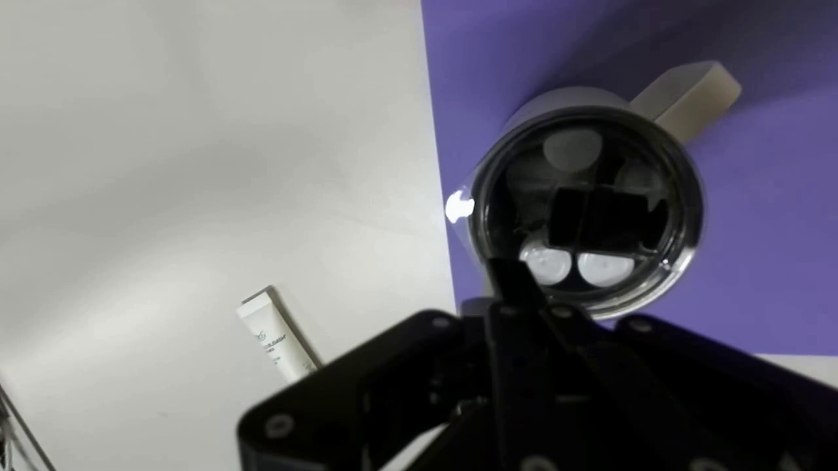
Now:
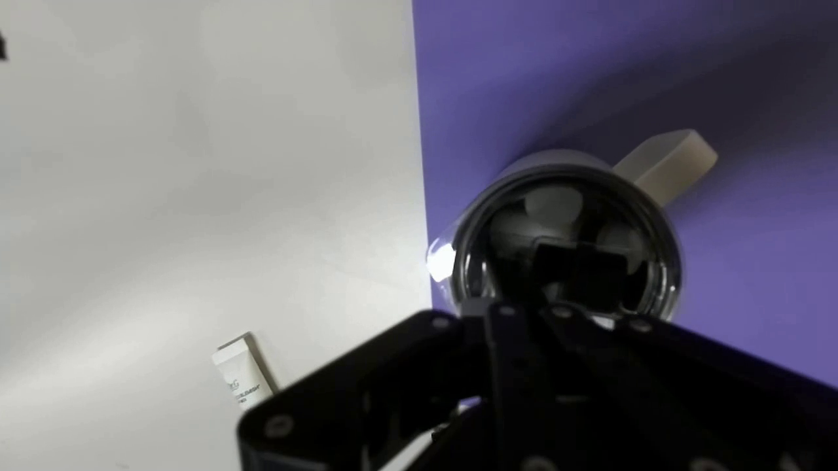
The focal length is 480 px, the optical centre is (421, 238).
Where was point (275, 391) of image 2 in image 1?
[300, 340]
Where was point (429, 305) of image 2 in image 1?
[446, 253]
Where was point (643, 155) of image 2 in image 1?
[664, 90]
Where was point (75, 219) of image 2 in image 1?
[86, 184]
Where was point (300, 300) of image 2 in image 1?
[318, 253]
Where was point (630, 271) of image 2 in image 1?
[650, 209]
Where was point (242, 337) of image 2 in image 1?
[265, 291]
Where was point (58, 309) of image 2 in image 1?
[82, 273]
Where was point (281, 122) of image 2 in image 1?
[285, 73]
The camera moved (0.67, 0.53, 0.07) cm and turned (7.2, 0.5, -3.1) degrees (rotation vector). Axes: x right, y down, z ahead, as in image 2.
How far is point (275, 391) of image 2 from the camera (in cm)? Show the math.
Same point in image 1: (300, 340)
Lens distortion: small
Corrected for the turn = (300, 340) rotated by (-7.2, -0.5, 3.1) degrees = (284, 398)
Parallax in x = 284 − 275 = 9 px, too small to triangulate
Estimated depth ≈ 35.2 cm
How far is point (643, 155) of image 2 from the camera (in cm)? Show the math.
Same point in image 1: (664, 90)
Lens distortion: small
Corrected for the turn = (664, 90) rotated by (-7.2, -0.5, 3.1) degrees = (658, 167)
Parallax in x = 658 − 643 = 15 px
Pixels from centre = 658 − 421 = 237 px
Depth = (focal length × move right − pixels from centre × move ahead) / parallax = (480 × 0.67 − 237 × 0.07) / 15 = (321.6 − 16.59) / 15 = 305.01 / 15 = 20.3 cm
